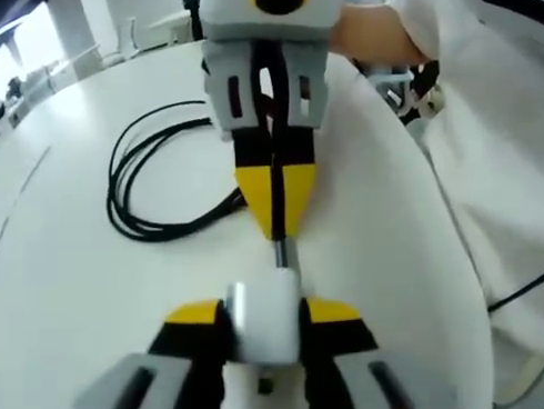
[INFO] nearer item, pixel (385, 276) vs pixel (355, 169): pixel (385, 276)
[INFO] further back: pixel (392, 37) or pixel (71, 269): pixel (392, 37)
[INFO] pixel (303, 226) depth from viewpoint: 165 millimetres
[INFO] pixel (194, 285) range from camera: 143 millimetres
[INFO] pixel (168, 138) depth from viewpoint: 240 millimetres
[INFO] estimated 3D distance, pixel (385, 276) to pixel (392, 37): 267 millimetres
